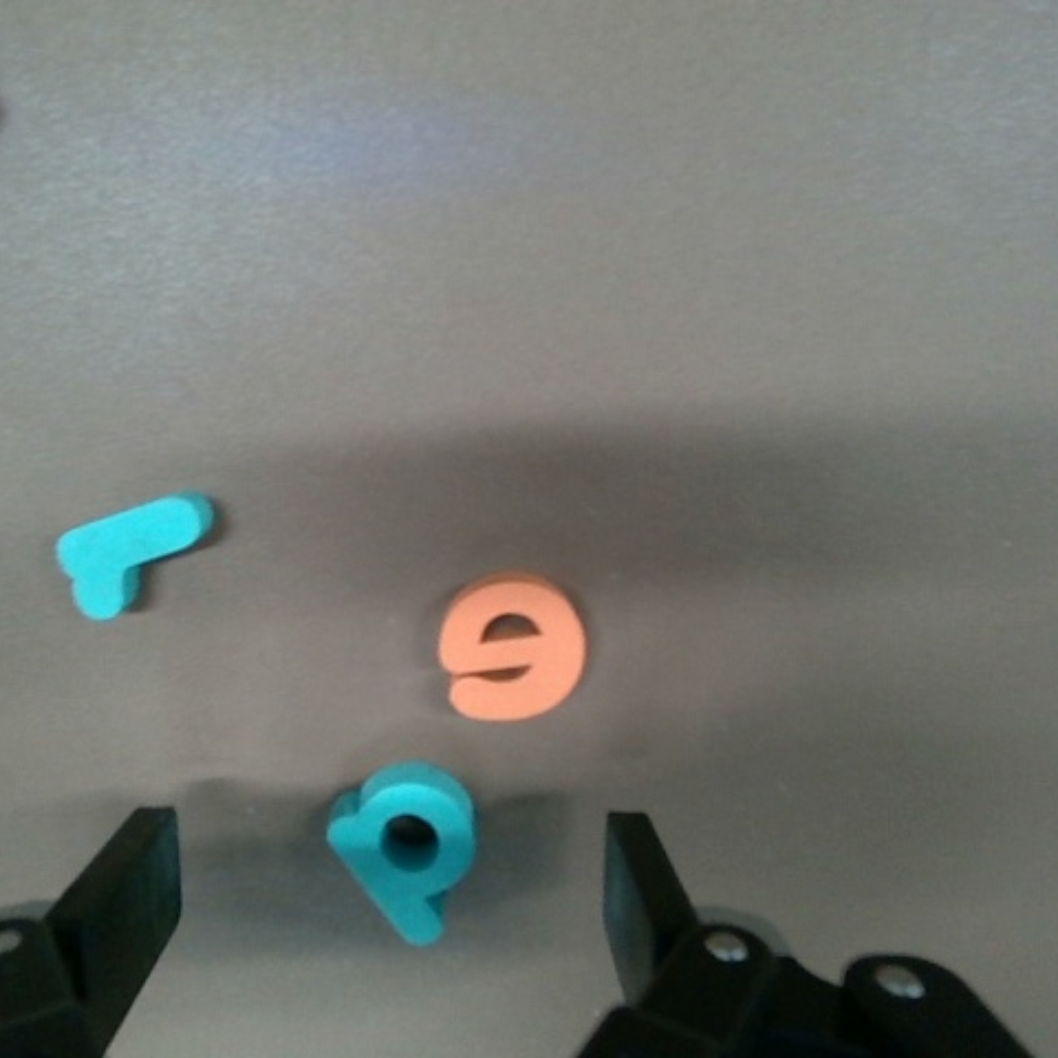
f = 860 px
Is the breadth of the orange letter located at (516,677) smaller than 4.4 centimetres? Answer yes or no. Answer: Yes.
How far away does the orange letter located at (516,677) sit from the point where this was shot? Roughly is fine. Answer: Approx. 15 centimetres.
